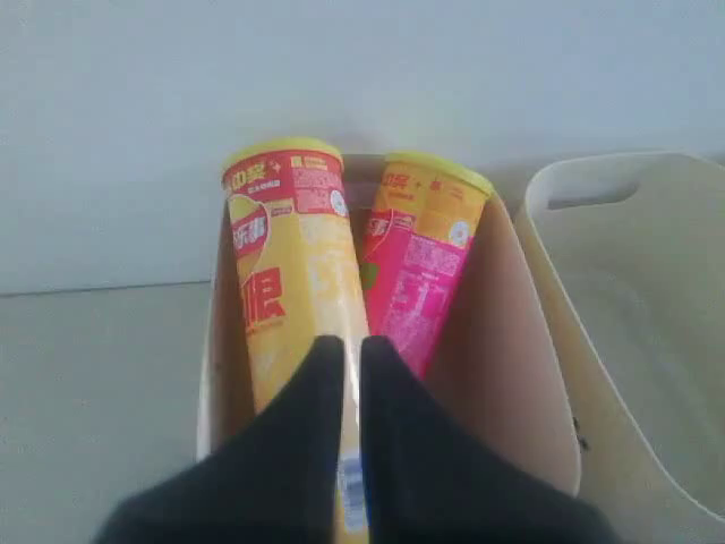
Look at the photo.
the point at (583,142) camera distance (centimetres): 37.1
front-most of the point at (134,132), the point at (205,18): point at (205,18)
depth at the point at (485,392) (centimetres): 33.3
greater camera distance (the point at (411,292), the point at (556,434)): point at (411,292)
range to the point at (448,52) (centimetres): 29.0
